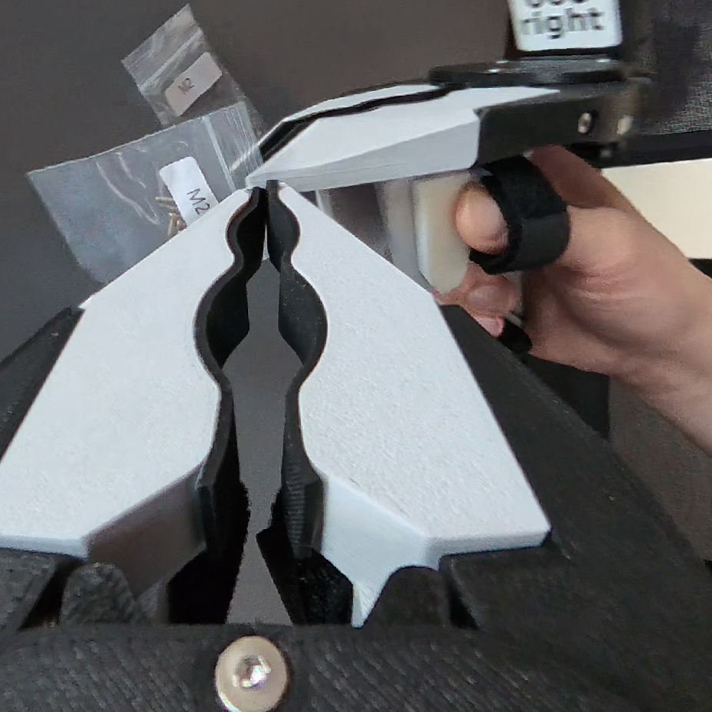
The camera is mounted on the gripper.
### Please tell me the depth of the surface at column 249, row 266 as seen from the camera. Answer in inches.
It's roughly 4.9 in from the lens.

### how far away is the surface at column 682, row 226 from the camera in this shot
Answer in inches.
100.6 in from the camera.

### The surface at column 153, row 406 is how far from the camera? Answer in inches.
About 3.1 in.

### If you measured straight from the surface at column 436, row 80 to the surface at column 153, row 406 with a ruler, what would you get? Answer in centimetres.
Best guess: 19.2 cm.

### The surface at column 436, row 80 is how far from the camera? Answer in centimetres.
22.5 cm from the camera.

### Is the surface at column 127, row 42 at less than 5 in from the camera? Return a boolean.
false

